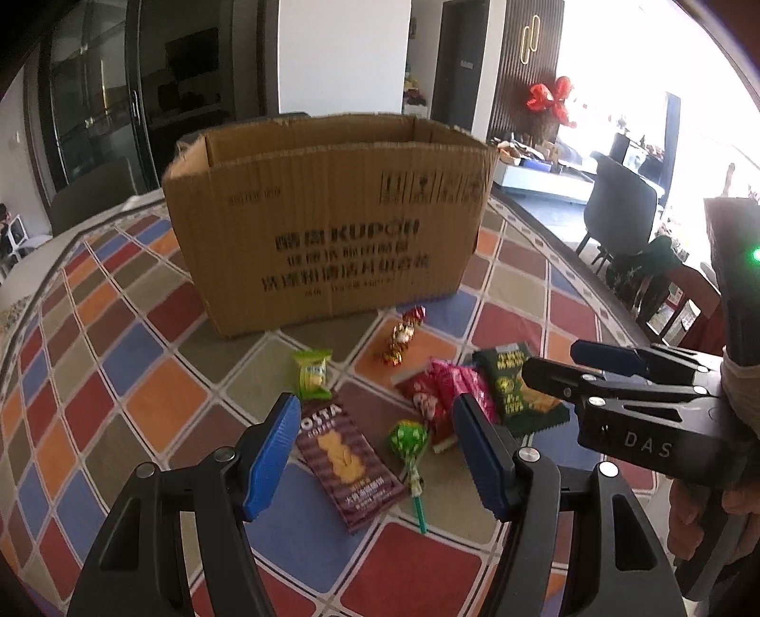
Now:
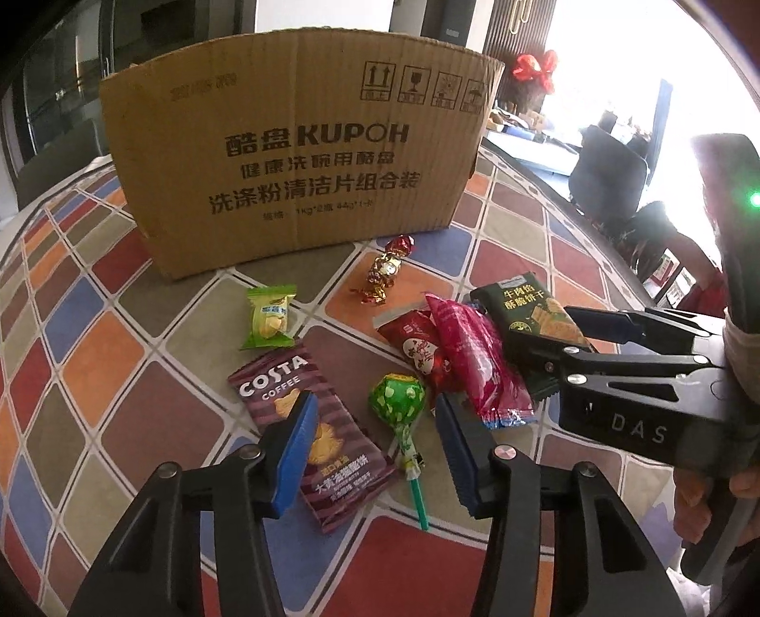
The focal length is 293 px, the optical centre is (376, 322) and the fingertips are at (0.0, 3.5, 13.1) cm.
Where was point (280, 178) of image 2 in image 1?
[318, 265]
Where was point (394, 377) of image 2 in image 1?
[405, 422]
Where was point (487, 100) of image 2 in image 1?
[485, 189]
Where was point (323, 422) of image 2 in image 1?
[352, 453]
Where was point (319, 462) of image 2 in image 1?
[349, 481]
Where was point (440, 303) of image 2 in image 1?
[441, 367]
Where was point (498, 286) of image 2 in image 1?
[495, 351]
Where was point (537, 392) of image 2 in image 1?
[522, 431]
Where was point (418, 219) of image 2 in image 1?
[430, 289]
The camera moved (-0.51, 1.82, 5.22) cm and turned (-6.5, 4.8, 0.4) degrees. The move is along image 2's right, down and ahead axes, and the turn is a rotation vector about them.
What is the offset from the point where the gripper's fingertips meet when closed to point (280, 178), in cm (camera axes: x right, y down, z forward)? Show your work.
Same point in image 1: (318, 265)
Lens distortion: too large to triangulate
Estimated depth ≈ 14.6 cm
Right of the camera ≈ -5.4 cm
Down from the camera ≈ -8.3 cm
Offset = (right, down, depth) − fingertips = (-5.4, -8.3, 14.6) − (0.0, 3.5, 13.1) = (-5.4, -11.8, 1.5) cm
Would the fingertips close on that exact spot? no
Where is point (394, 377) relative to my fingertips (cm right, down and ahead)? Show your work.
Same point in image 1: (405, 422)
Lens distortion: small
Corrected for the turn = (405, 422) rotated by (6.5, -4.8, -0.4) degrees = (380, 386)
Disparity in x = 380 − 394 = -14 px
Pixels from centre = 380 − 376 = 4 px
Depth = (focal length × move right − pixels from centre × move ahead) ÷ disparity = (293 × (-0.51) − 4 × 5.22) ÷ (-14) = (-149.43 − 20.88) ÷ (-14) = -170.31 ÷ (-14) = 12.2 cm
Right of the camera = (x − centre x) × depth ÷ focal length = (394 − 376) × 12.2 ÷ 293 = 0.7 cm
Down from the camera = (y − centre y) × depth ÷ focal length = (377 − 322) × 12.2 ÷ 293 = 2.3 cm
Offset = (right, down, depth) − fingertips = (0.7, 2.3, 12.2) − (0.0, 3.5, 13.1) = (0.7, -1.2, -0.9) cm
Would the fingertips close on that exact spot? maybe
